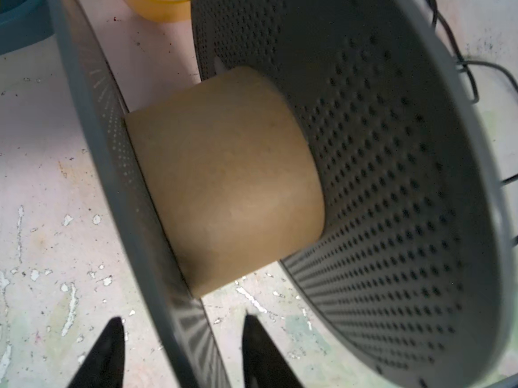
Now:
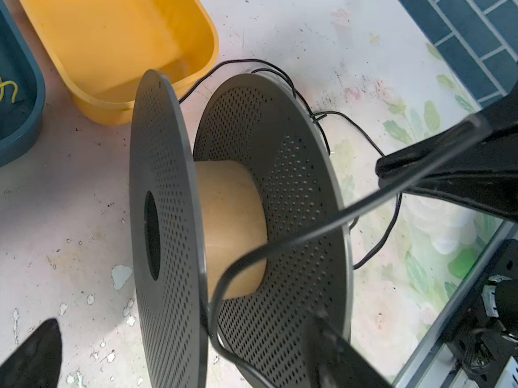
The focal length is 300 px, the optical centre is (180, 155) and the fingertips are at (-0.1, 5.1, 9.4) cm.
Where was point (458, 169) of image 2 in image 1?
out of view
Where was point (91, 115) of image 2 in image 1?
[131, 2]
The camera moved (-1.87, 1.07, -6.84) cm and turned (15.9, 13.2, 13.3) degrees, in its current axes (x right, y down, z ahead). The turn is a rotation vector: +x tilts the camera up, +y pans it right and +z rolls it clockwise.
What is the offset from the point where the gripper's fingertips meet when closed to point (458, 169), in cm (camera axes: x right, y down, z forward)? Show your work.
Match in image 1: out of view, so can't triangulate
Depth ~ 14.9 cm
Right of the camera = (x - centre x) * depth / focal length = (458 - 180) * 14.9 / 300 = 13.8 cm
Down from the camera = (y - centre y) * depth / focal length = (169 - 155) * 14.9 / 300 = 0.7 cm
From the fingertips = (right, down, depth) - fingertips = (13.8, 0.7, 14.9) - (-0.1, 5.1, 9.4) = (13.9, -4.4, 5.5) cm
Between the fingers? no
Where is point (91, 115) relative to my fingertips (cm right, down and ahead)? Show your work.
Match in image 1: (131, 2)
Lens distortion: small
Without the rotation = (131, 2) rotated by (-15.9, -13.2, -13.3) degrees = (39, 111)
Parallax in x = 39 - 91 = -52 px
Pixels from centre = 39 - 180 = -141 px
Depth = (focal length * move right - pixels from centre * move ahead) / parallax = (300 * (-1.87) - (-141) * (-6.84)) / (-52) = (-561 - 964.44) / (-52) = -1525.44 / (-52) = 29.3 cm
Right of the camera ~ -8.7 cm
Down from the camera ~ -3.6 cm
From the fingertips = (right, down, depth) - fingertips = (-8.7, -3.6, 29.3) - (-0.1, 5.1, 9.4) = (-8.6, -8.7, 19.9) cm
Between the fingers? no
